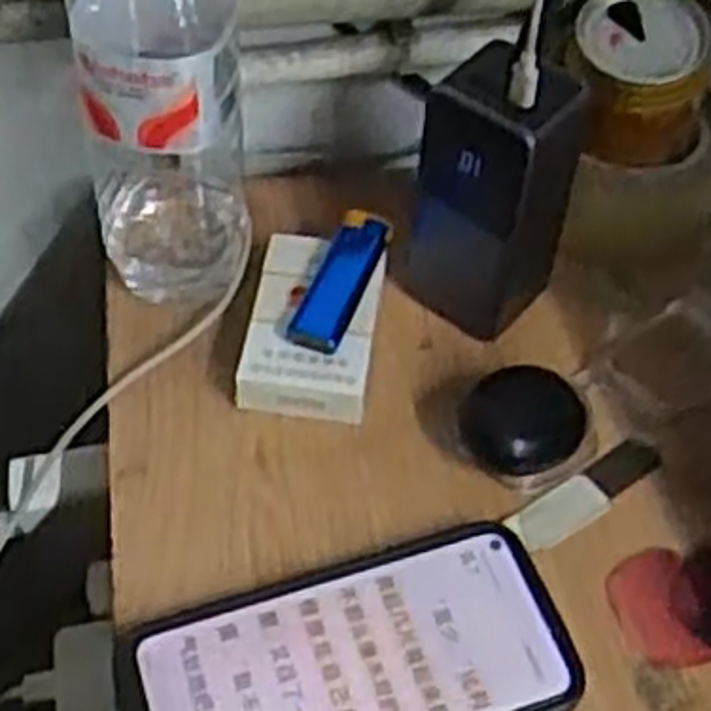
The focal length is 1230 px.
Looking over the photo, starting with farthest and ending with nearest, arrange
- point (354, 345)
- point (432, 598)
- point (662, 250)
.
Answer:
point (662, 250) → point (354, 345) → point (432, 598)

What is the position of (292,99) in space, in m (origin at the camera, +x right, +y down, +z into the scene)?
(-0.033, -0.135, 0.638)

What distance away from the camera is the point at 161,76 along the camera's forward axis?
0.471 m

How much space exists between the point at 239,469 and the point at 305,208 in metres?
0.181

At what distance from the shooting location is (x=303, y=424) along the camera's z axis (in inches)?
21.75

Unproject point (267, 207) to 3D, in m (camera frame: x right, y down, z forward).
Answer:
(-0.048, -0.080, 0.659)

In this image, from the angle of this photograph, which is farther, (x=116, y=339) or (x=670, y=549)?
(x=116, y=339)

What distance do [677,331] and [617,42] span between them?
139 millimetres

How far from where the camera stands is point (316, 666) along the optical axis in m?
0.468

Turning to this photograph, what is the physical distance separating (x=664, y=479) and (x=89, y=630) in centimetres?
26.7

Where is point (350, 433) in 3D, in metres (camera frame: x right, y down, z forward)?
(-0.002, 0.035, 0.550)

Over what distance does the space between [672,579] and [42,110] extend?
373 mm

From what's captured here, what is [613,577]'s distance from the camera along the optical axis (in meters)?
0.507

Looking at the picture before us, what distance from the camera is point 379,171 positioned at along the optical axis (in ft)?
2.150

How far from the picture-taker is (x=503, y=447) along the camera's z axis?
1.706 ft

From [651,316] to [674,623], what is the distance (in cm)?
15.8

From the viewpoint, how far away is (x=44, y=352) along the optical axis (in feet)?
2.675

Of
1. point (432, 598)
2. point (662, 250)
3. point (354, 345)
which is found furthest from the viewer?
point (662, 250)

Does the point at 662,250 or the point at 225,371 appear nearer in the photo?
the point at 225,371

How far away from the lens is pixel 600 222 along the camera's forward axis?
0.605 metres

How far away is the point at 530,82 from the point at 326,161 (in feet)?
0.635

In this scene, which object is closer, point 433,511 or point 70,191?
point 433,511

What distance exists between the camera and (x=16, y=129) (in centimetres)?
61.9
